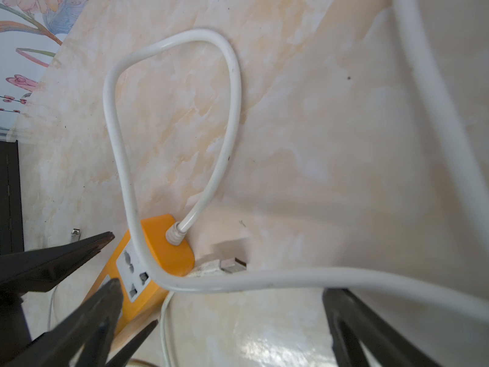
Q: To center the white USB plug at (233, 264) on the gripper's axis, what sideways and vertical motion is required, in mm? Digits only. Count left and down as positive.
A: [-6, 20]
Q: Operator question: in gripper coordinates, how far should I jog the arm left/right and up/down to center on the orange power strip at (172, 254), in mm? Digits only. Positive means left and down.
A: [36, 23]
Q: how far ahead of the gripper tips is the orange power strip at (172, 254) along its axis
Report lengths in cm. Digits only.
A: 4.3
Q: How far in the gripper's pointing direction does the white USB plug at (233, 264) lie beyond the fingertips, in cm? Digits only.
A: 3.3
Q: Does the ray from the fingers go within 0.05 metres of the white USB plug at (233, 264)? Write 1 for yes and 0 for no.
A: 1
